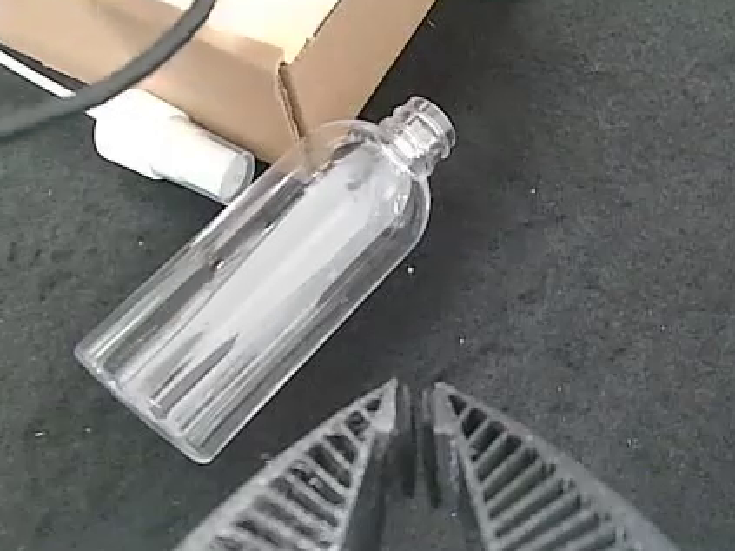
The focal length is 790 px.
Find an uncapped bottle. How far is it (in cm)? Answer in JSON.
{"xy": [259, 294], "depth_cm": 17.8}
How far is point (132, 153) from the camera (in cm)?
21.6
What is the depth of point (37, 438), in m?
0.195
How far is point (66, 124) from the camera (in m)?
0.234
